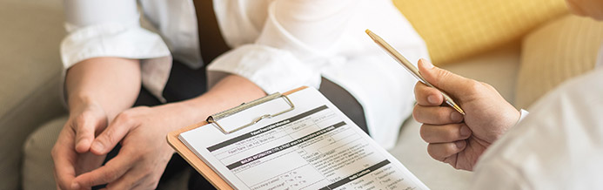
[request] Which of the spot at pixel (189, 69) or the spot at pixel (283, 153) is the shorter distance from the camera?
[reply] The spot at pixel (283, 153)
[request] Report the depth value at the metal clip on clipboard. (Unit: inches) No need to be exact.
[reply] 42 in
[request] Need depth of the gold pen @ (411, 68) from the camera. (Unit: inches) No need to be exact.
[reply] 40 in
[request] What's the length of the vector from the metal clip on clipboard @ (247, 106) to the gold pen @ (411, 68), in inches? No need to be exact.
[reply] 8 in
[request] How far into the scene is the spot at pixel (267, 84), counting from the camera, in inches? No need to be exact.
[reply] 50 in
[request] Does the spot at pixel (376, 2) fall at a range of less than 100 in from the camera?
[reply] Yes
